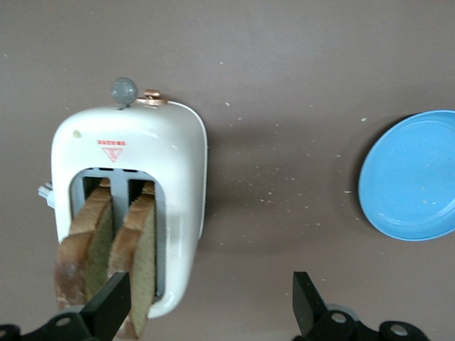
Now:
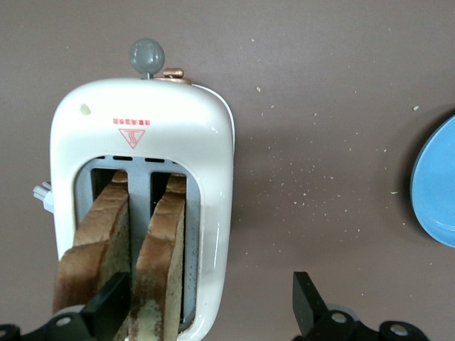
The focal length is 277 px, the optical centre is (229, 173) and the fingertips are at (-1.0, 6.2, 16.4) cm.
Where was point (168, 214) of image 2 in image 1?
[139, 212]
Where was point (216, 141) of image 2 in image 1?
[176, 156]
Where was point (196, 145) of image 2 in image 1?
[161, 160]
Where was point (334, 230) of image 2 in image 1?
[297, 224]
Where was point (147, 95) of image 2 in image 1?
[123, 123]
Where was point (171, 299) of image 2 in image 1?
[140, 273]
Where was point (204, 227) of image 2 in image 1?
[169, 221]
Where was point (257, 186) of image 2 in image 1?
[228, 186]
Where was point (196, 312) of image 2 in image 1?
[166, 286]
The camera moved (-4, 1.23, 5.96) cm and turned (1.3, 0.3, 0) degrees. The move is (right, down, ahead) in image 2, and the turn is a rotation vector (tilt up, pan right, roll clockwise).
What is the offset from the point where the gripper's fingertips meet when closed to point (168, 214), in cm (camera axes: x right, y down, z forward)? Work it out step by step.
In image 1: (139, 212)
Lens distortion: small
Corrected for the turn = (139, 212) rotated by (-1.3, -0.3, 0) degrees = (137, 219)
Disparity in x = 137 - 168 = -31 px
Pixels from centre = 137 - 229 = -92 px
Depth = (focal length * move right - pixels from centre * move ahead) / disparity = (277 * (-4) - (-92) * 5.96) / (-31) = (-1108 - (-548.32)) / (-31) = -559.68 / (-31) = 18.1 cm
Right of the camera = (x - centre x) * depth / focal length = (168 - 229) * 18.1 / 277 = -4.0 cm
Down from the camera = (y - centre y) * depth / focal length = (214 - 173) * 18.1 / 277 = 2.7 cm
From the fingertips = (right, down, depth) - fingertips = (-4.0, 2.7, 18.1) - (-1.0, 6.2, 16.4) = (-3.0, -3.5, 1.7) cm
Between the fingers? no
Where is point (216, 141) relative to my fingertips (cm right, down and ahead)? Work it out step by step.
In image 1: (176, 156)
Lens distortion: small
Corrected for the turn = (176, 156) rotated by (-1.3, -0.3, 0) degrees = (175, 162)
Disparity in x = 175 - 216 = -41 px
Pixels from centre = 175 - 229 = -54 px
Depth = (focal length * move right - pixels from centre * move ahead) / disparity = (277 * (-4) - (-54) * 5.96) / (-41) = (-1108 - (-321.84)) / (-41) = -786.16 / (-41) = 19.2 cm
Right of the camera = (x - centre x) * depth / focal length = (216 - 229) * 19.2 / 277 = -0.9 cm
Down from the camera = (y - centre y) * depth / focal length = (141 - 173) * 19.2 / 277 = -2.2 cm
From the fingertips = (right, down, depth) - fingertips = (-0.9, -2.2, 19.2) - (-1.0, 6.2, 16.4) = (0.1, -8.4, 2.8) cm
Between the fingers? no
